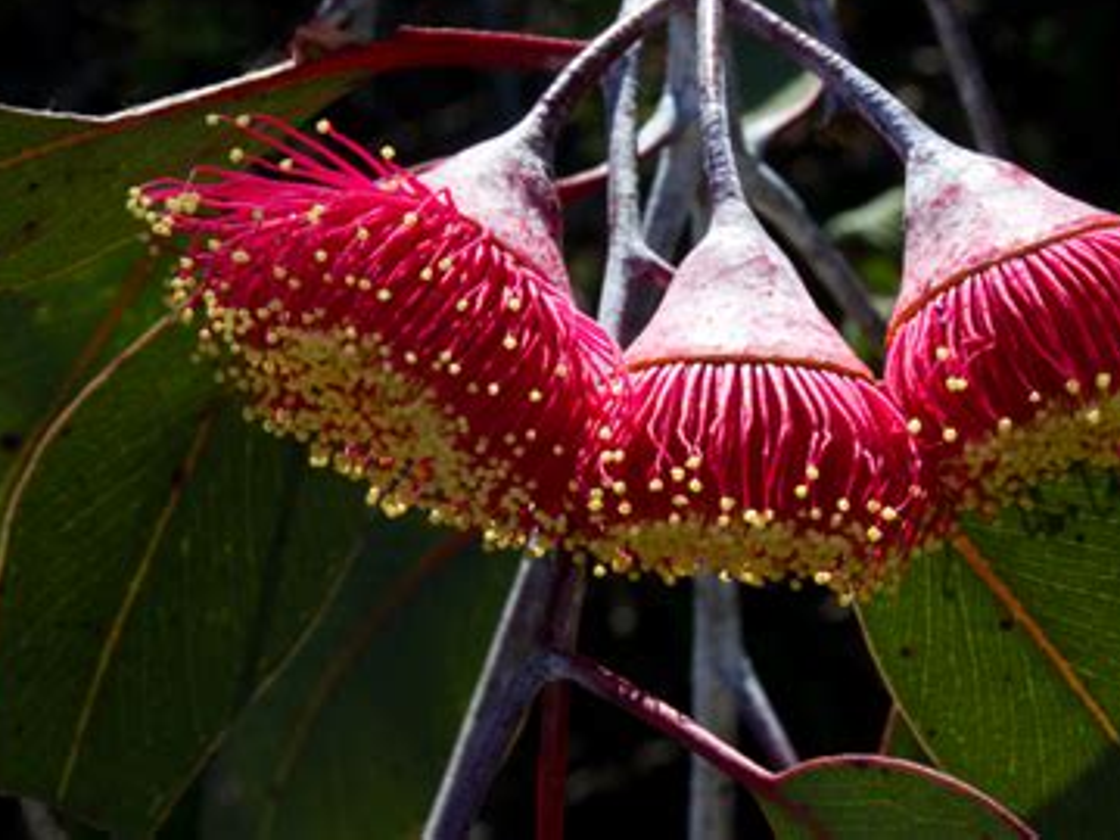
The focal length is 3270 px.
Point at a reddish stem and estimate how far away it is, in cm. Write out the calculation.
Position in the image: (664, 720)
Endpoints: (555, 654), (776, 788)
Size in pixels = √((776 - 555)² + (788 - 654)²) = 258 px
Actual size ≈ 2.8 cm
Distance from the camera = focal length · actual size / size in pixels = 3270 · 2.8 / 258 = 35.5 cm
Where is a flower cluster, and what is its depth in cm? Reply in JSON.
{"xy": [710, 371], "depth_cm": 33.4}
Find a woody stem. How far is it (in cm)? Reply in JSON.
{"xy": [832, 73], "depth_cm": 35.8}
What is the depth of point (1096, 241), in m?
0.347
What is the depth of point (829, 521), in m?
0.336
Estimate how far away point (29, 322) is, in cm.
45.5
